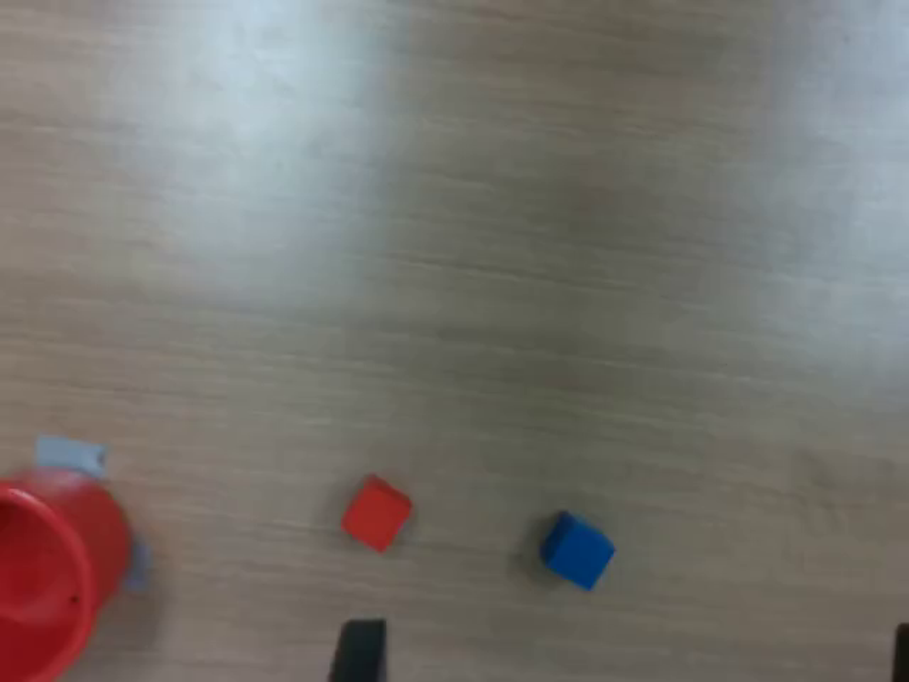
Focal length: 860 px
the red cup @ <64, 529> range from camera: 36.4 cm
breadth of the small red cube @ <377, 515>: 2.7 cm
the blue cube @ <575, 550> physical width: 3.0 cm
